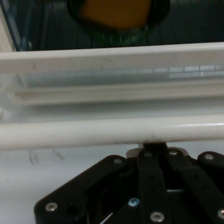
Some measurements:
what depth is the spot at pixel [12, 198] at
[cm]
35.7

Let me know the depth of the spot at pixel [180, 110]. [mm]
448

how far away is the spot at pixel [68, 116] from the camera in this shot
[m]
0.438

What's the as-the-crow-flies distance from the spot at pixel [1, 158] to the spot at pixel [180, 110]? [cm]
27.6

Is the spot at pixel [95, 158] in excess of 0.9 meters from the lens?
nope

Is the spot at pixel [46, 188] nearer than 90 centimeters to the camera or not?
yep

